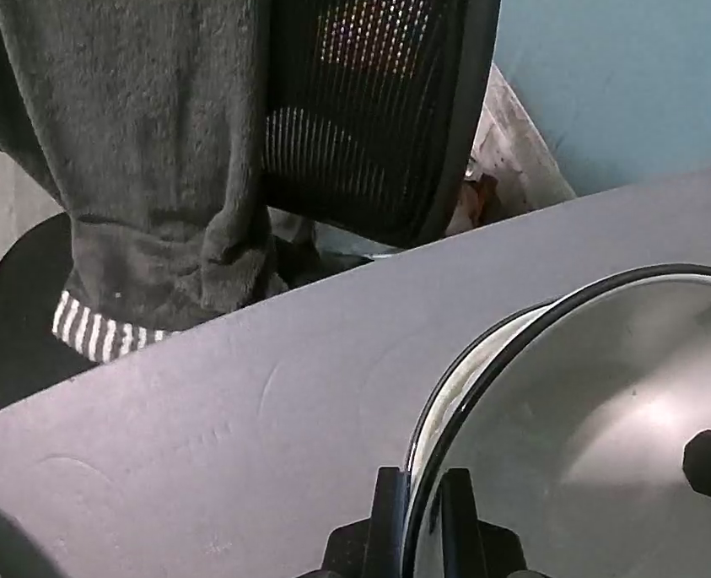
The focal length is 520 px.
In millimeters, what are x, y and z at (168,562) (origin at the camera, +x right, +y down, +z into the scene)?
(-78, 105, 175)

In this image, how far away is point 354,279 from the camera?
21.1cm

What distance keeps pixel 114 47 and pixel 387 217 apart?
204 mm

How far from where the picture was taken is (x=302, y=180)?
0.359 meters

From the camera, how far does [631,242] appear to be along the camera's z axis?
21.8 cm

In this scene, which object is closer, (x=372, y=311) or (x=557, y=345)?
(x=557, y=345)

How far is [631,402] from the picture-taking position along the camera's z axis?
0.124 metres

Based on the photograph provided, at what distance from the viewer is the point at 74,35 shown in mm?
255

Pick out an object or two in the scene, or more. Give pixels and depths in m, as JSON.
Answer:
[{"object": "dark grey garment", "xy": [102, 17], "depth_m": 0.245}, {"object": "office chair", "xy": [372, 34], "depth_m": 0.223}, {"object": "grey table", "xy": [220, 456], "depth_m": 0.189}]

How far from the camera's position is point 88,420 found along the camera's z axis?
193 mm

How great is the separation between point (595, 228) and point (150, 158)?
28.4cm

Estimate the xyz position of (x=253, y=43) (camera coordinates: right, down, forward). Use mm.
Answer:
(-57, -131, 251)

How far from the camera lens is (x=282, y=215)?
1.469 ft

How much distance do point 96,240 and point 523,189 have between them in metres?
0.528

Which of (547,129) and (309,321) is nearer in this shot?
(309,321)

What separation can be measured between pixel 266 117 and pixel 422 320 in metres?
0.174

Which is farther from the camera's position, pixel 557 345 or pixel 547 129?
pixel 547 129

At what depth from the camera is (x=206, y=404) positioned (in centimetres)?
19.5
